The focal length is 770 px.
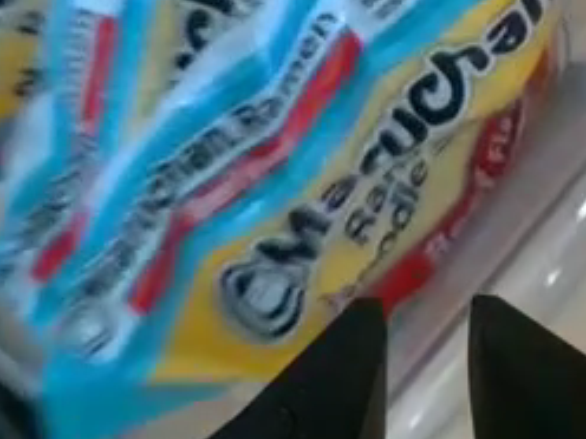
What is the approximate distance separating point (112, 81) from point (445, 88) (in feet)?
0.223

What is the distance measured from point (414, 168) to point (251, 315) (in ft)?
0.142

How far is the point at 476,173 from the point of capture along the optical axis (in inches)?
6.67

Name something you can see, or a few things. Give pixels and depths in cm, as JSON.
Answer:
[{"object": "top blue packet", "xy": [301, 161], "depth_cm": 13.9}]

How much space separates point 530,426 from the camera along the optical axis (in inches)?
3.00

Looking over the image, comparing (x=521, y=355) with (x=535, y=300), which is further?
(x=535, y=300)

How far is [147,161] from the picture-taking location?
146 mm

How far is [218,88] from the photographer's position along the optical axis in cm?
14.2

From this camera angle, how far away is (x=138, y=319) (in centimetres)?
14.5

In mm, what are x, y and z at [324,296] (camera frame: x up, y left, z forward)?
(-16, -7, 157)

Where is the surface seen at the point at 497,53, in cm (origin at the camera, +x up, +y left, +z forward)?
(3.2, -3.9, 14.3)

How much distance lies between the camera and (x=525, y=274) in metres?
0.245

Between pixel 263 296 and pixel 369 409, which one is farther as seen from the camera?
pixel 263 296

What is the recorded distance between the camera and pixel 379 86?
137 mm

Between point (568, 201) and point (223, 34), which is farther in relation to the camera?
point (568, 201)

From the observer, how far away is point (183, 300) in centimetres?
14.6

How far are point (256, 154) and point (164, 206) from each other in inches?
0.80
